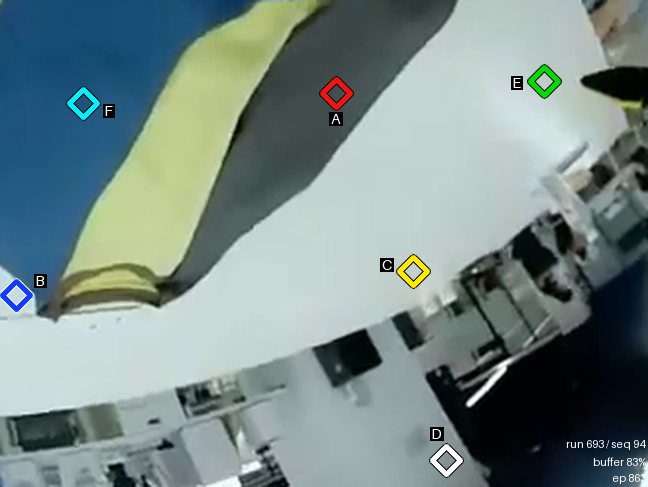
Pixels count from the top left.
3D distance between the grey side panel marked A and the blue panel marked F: 17.3 cm
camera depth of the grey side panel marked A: 28.3 cm
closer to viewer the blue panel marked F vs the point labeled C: the blue panel marked F
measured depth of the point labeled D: 309.6 cm
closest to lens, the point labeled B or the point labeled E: the point labeled B
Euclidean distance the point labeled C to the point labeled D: 280.1 cm
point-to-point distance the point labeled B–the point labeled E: 71.1 cm
